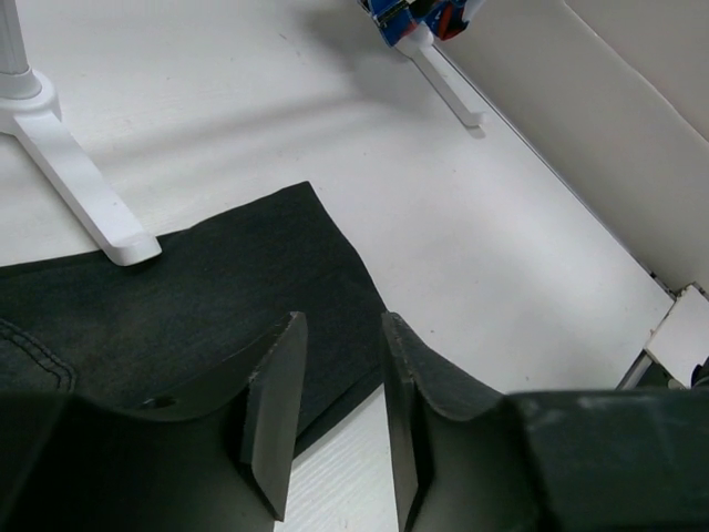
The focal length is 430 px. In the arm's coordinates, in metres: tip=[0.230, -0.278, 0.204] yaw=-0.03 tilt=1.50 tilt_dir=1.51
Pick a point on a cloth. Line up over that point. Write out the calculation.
Cloth: at (96, 329)
Spot straight below the gripper: (250, 444)
Error right in the picture ≈ -0.113 m
Error up in the picture ≈ 0.060 m
Picture right, in the arm's axes = (cos(yaw), sin(yaw)) = (cos(-0.03), sin(-0.03)) = (1.000, -0.030)
Picture up, in the arm's axes = (-sin(yaw), cos(yaw)) = (0.030, 1.000)
Move = error right * picture right + error up * picture up = -0.113 * (1.000, -0.030) + 0.060 * (0.030, 1.000) = (-0.111, 0.063) m
Target = tip + move = (0.230, -0.278) + (-0.111, 0.063) = (0.119, -0.215) m
Distance to move = sqrt((-0.111)^2 + 0.063^2) = 0.128 m
Already lined up (within 0.02 m)? 0.128 >= 0.02, so no
